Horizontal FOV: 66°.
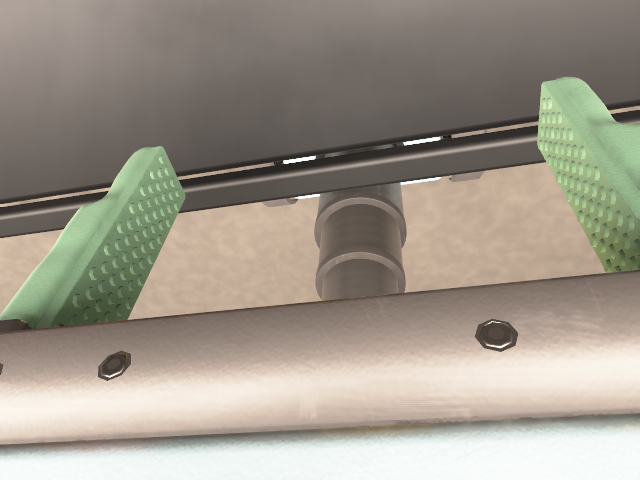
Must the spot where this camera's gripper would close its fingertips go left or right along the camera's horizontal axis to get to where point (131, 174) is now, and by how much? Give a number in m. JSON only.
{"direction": "left", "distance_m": 0.061}

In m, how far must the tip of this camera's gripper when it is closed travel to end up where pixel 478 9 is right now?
0.419

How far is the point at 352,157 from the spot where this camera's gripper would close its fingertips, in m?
0.443

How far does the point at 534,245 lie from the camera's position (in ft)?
5.461

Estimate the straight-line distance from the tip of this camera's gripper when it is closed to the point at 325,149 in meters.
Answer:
0.457

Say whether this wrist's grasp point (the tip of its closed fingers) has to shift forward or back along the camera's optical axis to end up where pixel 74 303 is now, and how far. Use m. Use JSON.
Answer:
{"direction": "back", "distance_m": 0.044}

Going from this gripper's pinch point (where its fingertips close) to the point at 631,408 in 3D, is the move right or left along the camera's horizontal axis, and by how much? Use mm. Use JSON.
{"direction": "right", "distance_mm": 23}

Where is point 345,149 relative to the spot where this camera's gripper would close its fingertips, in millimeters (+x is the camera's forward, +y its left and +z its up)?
(450, -24, 81)

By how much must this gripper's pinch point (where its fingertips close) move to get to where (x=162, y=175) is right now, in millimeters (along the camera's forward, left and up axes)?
(0, 55, -9)

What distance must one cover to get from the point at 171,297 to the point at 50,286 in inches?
76.26

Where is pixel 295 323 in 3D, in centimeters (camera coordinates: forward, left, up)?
(6.7, 0.3, -1.1)

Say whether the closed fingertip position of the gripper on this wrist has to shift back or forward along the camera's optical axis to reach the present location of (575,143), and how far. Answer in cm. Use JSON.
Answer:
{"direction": "back", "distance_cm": 3.7}

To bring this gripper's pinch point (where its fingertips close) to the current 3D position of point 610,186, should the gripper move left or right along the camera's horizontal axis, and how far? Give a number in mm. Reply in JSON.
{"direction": "right", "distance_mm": 49}

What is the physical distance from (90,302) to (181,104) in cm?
50.5

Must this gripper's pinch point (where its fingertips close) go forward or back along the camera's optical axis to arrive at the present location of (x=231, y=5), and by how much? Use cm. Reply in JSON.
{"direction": "forward", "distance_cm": 35.1}

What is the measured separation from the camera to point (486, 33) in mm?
501

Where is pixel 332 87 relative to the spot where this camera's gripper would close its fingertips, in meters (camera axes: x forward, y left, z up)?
(0.399, -0.006, 0.140)

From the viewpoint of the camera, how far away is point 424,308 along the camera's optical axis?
2.52 inches

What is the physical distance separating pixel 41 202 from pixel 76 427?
705mm

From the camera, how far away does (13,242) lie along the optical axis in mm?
1821
